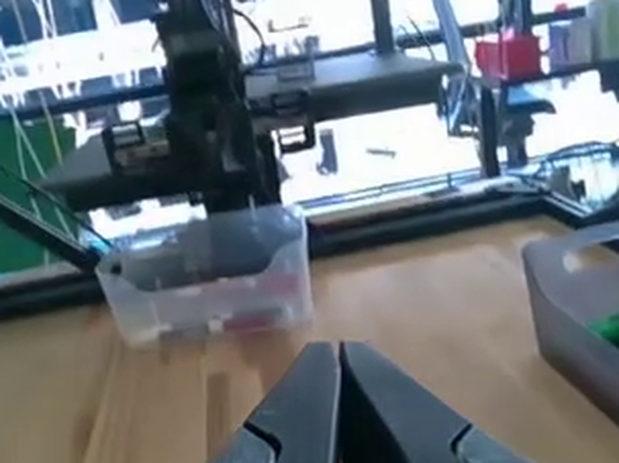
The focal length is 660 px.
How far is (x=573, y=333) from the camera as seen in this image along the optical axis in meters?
0.43

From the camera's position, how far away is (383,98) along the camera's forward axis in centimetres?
115.2

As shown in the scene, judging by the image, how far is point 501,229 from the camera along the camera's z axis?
770mm

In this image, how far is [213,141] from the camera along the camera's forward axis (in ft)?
1.84

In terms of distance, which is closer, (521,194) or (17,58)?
(521,194)

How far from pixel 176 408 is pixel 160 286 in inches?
9.51

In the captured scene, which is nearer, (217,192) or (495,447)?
(495,447)

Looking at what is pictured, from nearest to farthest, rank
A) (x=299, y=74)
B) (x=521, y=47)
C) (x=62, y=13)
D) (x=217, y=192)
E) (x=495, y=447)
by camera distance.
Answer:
1. (x=495, y=447)
2. (x=217, y=192)
3. (x=299, y=74)
4. (x=521, y=47)
5. (x=62, y=13)

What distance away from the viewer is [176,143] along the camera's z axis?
567mm

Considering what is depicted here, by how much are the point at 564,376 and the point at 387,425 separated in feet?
1.43

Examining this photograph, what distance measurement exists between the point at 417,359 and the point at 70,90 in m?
3.42

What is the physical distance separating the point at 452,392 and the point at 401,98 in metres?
0.77

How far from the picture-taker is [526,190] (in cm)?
81.0

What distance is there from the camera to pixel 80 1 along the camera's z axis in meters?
3.45

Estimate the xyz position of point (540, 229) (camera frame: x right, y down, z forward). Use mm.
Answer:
(254, -2, 748)

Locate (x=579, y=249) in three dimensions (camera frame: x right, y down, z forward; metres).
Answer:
(0.201, 0.014, 0.507)

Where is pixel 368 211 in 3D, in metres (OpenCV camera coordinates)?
(0.078, -0.026, 0.894)

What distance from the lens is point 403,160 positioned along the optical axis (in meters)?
3.81

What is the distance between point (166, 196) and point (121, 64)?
10.420 ft

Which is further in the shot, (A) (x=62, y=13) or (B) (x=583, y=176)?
(A) (x=62, y=13)

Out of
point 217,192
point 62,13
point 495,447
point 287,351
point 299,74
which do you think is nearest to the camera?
point 495,447

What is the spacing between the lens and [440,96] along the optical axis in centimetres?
117.4

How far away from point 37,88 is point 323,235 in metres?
3.19
